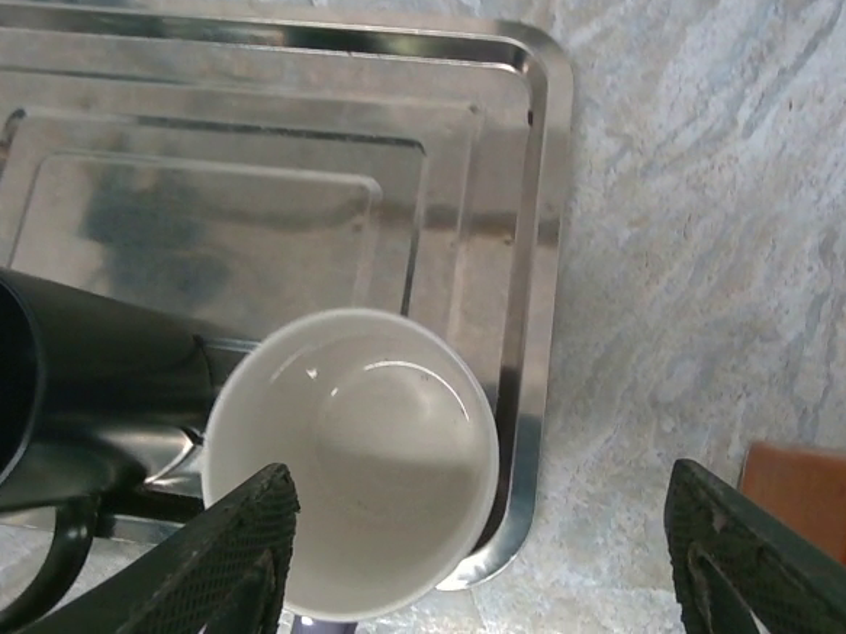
**From the camera's view, does the gripper sit left or right of the black cup at column 87, row 375?**
right

**Considering only down and up in the image, which one backs the gripper off from the tray at column 364, row 99?**
down

**Would a 50 cm forward shift leave the gripper's fingertips short of the tray at column 364, row 99?**
no

**With the camera as the reference point, is the tray at column 364, row 99 closer or farther than the black cup at column 87, row 375?**
farther

**Would a straight-line move of 10 cm from the gripper's fingertips be too short to reach the white cup at column 350, row 462?**
yes

**Given that the tray at column 364, row 99 won't move, must the black cup at column 87, row 375 go left or right to reach it?**
right

